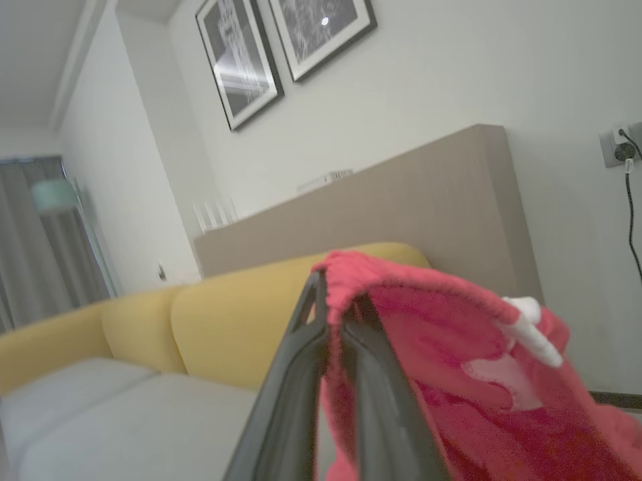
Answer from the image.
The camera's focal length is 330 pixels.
Input: how far is the point at [239, 202] from the point at [77, 264] in real life
Measure in feet.
Output: approx. 7.3 feet
Input: Checking: how far is the point at [607, 39] from my camera right now? Measure in feet.
Output: approx. 2.5 feet
Input: Please tell me the depth of the point at [167, 310] as seen from the camera. Measure in feet.
Output: approx. 4.9 feet
Input: How far back from the lens is the point at [369, 78]? Measure in feet.
Output: approx. 4.0 feet
Input: Checking: how far is the point at [358, 74] from my camera right now? Measure in feet.
Output: approx. 4.1 feet
Input: Does the camera see the point at [239, 202] at a greater distance than the point at [336, 153]?
Output: yes
Input: Is the gap between the camera and the point at [77, 264] smaller than 5 feet?
Output: no
